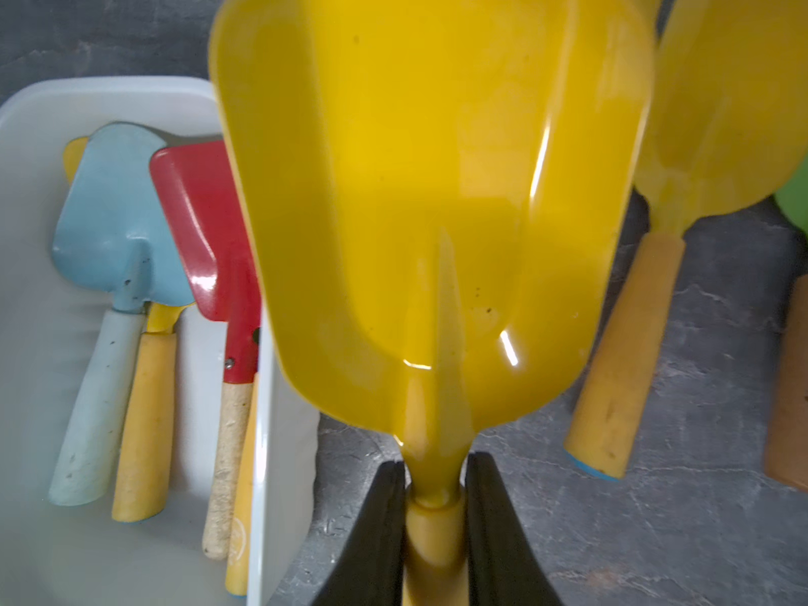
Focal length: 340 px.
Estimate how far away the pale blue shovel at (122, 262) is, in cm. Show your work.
Actual span ≈ 16.1 cm
Edges: (120, 438), (124, 124)
Span in pixels = √((124 − 120)² + (438 − 124)²) = 314 px
Depth = focal length × actual span / span in pixels = 340 × 16.1 / 314 = 17.4 cm
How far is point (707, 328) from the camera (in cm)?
16.1
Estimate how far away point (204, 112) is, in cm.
14.9
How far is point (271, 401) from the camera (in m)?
0.133
